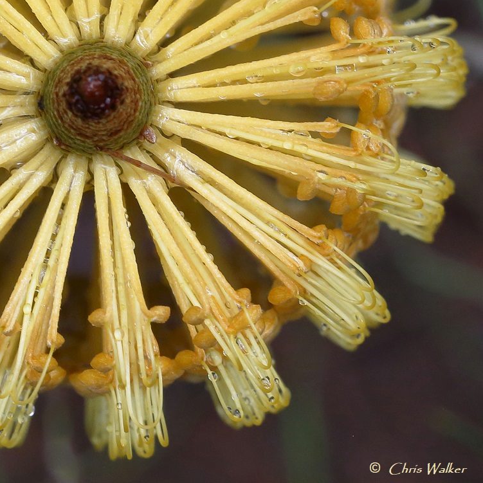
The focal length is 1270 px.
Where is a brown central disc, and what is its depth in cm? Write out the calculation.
Position in the image: (97, 98)
Edge pixels: (47, 123), (147, 72)
Apparent size = sqrt((147 - 47)^2 + (123 - 72)^2) = 112 px
Actual size: about 1.1 cm
Distance = focal length * actual size / apparent size = 1270 * 1.1 / 112 = 12.5 cm
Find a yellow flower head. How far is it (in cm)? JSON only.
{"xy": [100, 89], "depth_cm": 12.4}
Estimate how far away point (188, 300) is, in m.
0.129
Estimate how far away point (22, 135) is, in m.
0.130
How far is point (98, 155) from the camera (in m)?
0.130
